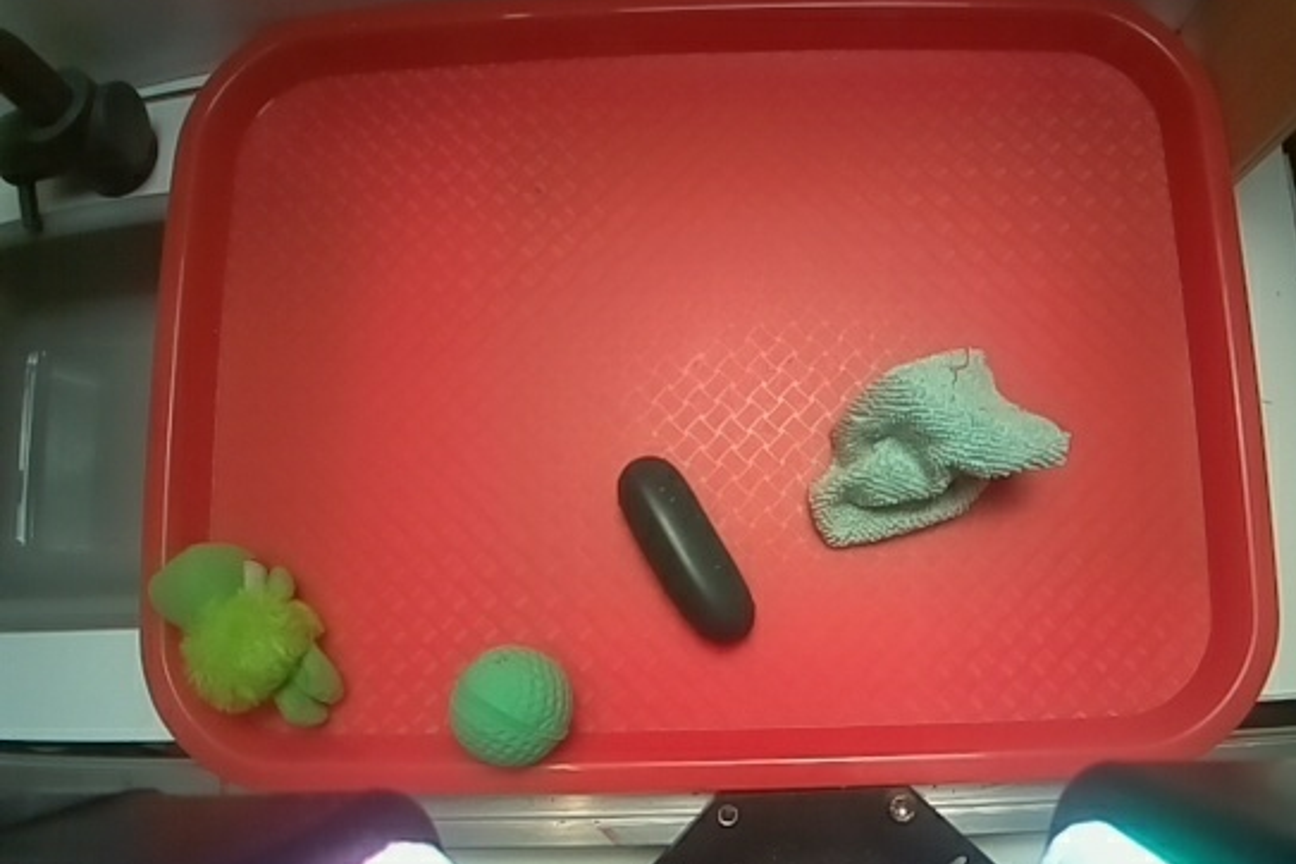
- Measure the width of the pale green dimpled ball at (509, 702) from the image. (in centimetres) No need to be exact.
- 4 cm.
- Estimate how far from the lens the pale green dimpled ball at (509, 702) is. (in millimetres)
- 251 mm.
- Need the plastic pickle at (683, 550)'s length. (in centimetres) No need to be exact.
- 7 cm.
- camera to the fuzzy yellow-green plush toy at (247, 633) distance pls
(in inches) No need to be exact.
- 10 in.
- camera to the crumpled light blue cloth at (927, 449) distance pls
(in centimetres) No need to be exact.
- 25 cm.
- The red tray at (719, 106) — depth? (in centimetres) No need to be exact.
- 29 cm.
